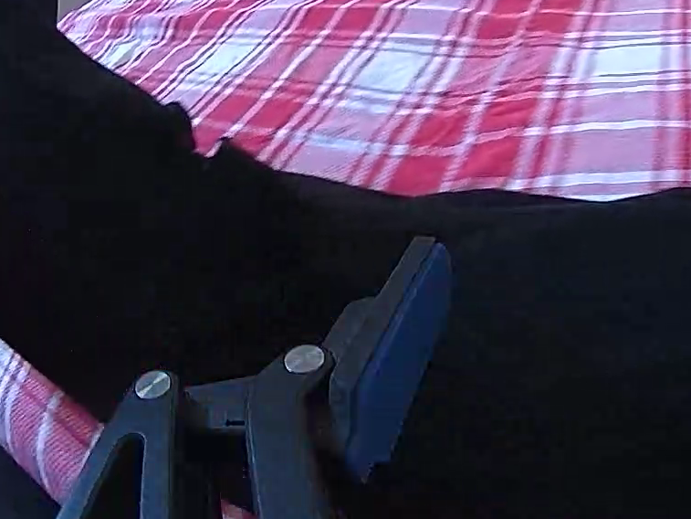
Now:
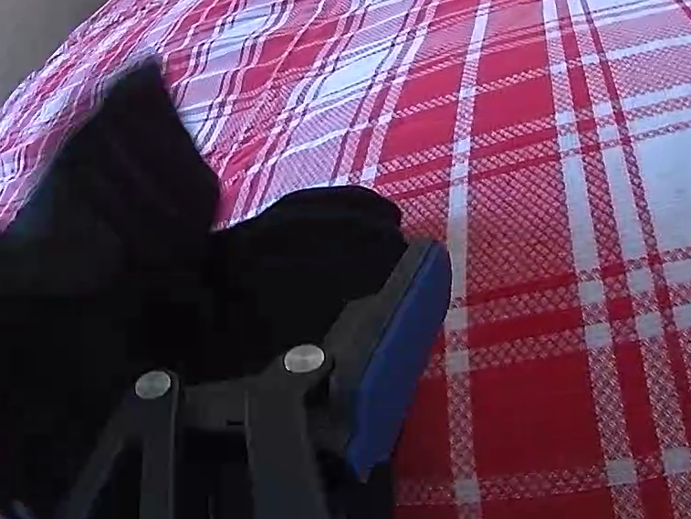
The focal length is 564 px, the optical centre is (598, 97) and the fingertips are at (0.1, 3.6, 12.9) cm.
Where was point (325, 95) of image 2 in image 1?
[599, 74]
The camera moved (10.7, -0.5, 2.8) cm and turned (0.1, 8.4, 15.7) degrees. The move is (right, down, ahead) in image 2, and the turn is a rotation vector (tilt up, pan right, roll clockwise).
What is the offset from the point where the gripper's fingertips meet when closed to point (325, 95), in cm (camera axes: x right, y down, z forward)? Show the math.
Match in image 1: (599, 74)
Lens distortion: too large to triangulate
Estimated depth ~ 29.5 cm
Right of the camera ~ -15.6 cm
Down from the camera ~ -0.1 cm
Offset = (right, down, depth) - fingertips = (-15.6, -0.1, 29.5) - (0.1, 3.6, 12.9) = (-15.7, -3.7, 16.6) cm
If I closed now, would that point be between the fingertips? no
